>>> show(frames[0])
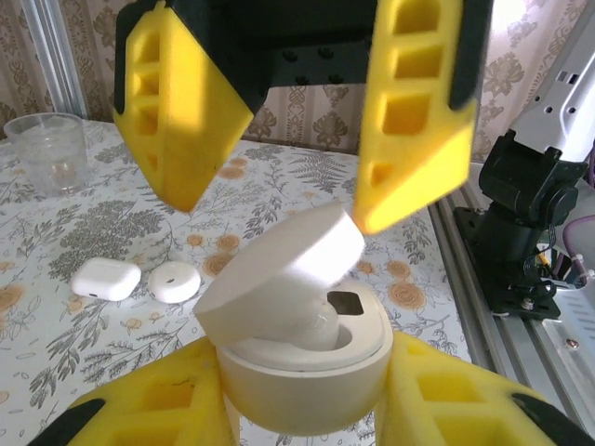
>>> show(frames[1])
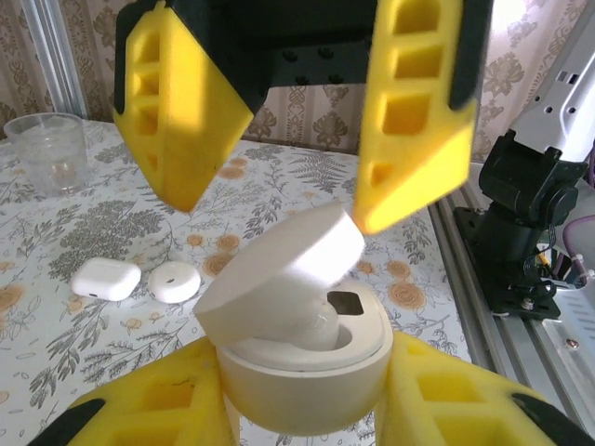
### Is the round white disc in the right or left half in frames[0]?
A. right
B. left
B. left

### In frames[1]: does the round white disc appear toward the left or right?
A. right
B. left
B. left

